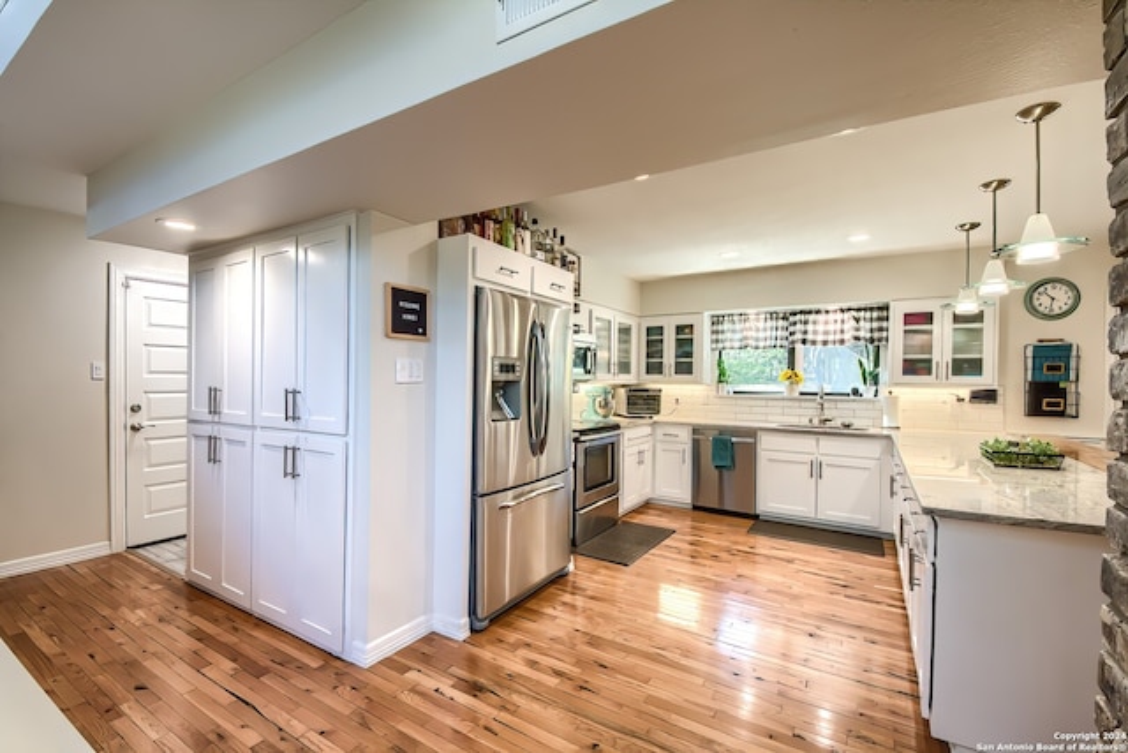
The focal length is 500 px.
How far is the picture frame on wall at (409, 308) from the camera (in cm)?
247.1
